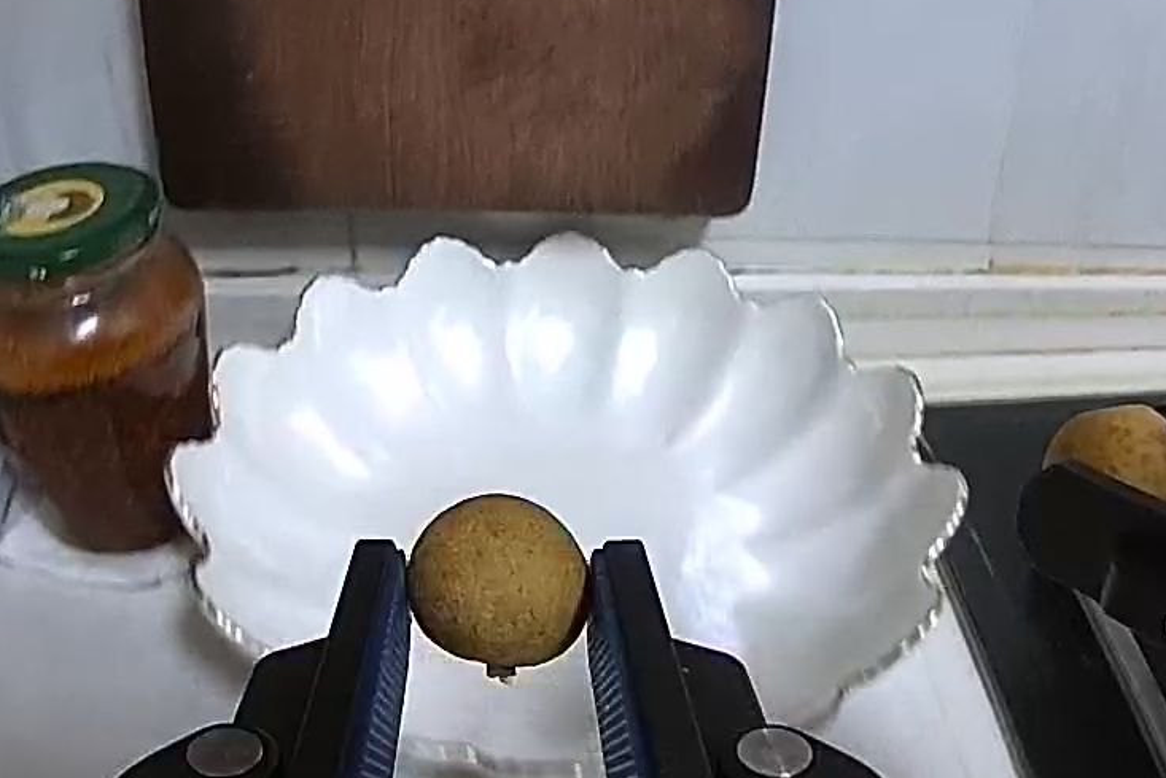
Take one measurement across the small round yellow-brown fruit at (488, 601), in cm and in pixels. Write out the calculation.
Physical span ≈ 2.0 cm
Endpoints: (461, 656), (537, 505)
Span in the image = √((537 - 461)² + (656 - 505)²) = 169 px
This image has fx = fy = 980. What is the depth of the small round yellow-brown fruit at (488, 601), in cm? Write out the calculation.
Depth = focal length × physical span / span in the image = 980 × 2.0 / 169 = 11.6 cm
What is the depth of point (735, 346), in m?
0.44
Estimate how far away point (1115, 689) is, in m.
0.30
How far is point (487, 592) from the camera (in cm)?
11.0
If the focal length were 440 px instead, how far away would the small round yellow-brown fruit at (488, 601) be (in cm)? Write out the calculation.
Depth = focal length × physical span / span in the image = 440 × 2.0 / 169 = 5.2 cm
